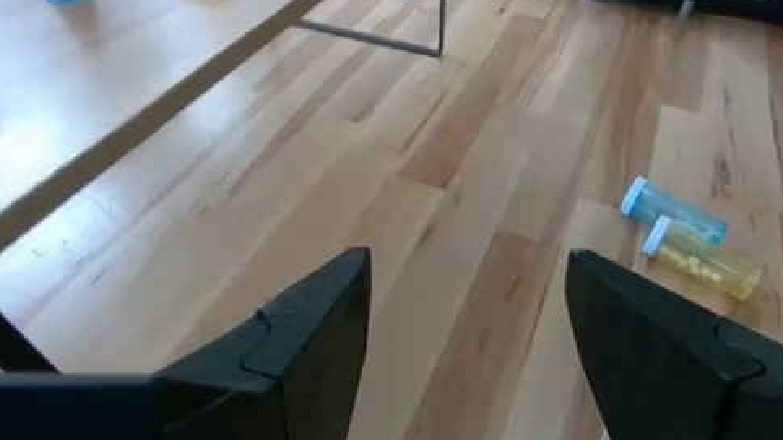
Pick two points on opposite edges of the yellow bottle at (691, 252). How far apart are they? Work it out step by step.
Real span: about 6.9 cm
Opposite edges: (650, 232), (756, 285)
Apparent span = sqrt((756 - 650)^2 + (285 - 232)^2) = 119 px
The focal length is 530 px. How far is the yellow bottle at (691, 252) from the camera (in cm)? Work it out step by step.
Distance = focal length * real span / apparent span = 530 * 6.9 / 119 = 30.7 cm
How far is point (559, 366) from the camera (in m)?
0.276
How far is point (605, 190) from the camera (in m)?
0.371
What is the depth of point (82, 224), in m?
0.343
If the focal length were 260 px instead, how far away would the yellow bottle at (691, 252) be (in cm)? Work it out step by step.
Distance = focal length * real span / apparent span = 260 * 6.9 / 119 = 15.1 cm
